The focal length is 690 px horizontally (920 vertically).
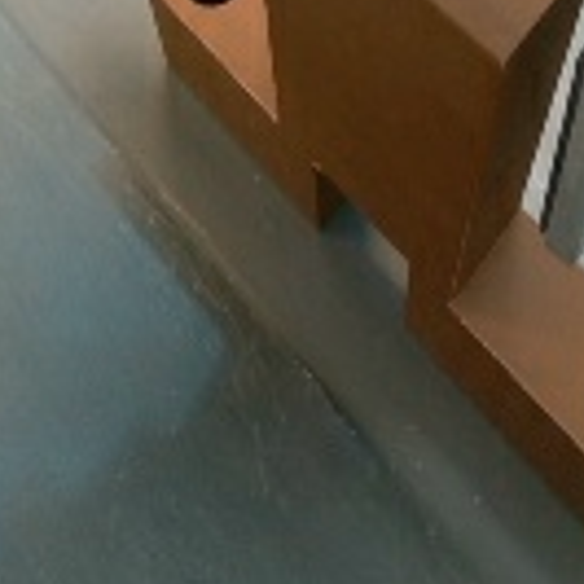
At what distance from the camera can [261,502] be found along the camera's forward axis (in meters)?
0.150

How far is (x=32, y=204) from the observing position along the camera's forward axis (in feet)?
0.590

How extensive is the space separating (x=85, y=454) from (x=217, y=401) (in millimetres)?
34

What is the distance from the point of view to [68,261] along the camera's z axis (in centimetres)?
17.3

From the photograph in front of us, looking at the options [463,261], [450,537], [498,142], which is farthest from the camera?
[450,537]

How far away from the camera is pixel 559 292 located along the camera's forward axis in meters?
0.165

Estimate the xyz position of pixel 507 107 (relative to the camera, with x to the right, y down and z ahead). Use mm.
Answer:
(38, -24, 115)

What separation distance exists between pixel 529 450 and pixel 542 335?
2.7 cm

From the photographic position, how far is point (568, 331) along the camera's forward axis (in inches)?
6.37

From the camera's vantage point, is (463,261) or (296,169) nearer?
(463,261)

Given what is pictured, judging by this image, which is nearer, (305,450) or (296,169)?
(305,450)

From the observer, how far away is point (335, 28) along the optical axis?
0.447 ft

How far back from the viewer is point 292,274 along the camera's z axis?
207 mm

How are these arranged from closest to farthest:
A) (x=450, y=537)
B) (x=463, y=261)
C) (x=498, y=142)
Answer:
(x=498, y=142) → (x=463, y=261) → (x=450, y=537)

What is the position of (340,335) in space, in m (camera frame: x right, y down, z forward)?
(0.014, 0.009, 0.200)

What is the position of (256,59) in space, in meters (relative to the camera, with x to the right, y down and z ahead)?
(-0.010, -0.050, 0.194)

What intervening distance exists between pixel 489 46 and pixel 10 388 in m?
0.102

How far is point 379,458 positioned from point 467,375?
0.096ft

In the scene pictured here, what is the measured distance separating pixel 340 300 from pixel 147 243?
0.183 feet

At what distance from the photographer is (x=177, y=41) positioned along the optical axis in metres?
0.213

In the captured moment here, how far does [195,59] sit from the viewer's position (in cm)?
21.0

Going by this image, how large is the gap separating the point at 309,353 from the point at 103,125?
92 mm

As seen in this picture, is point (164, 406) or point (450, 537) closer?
point (164, 406)
